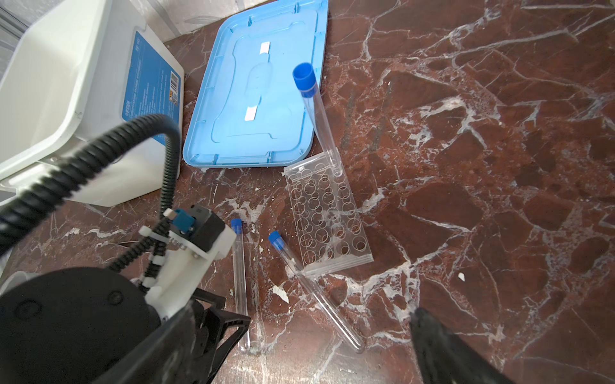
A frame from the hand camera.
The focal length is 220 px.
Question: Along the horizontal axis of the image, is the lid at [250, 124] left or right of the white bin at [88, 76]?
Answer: Right

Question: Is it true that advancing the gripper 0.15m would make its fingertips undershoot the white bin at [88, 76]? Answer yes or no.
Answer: Yes

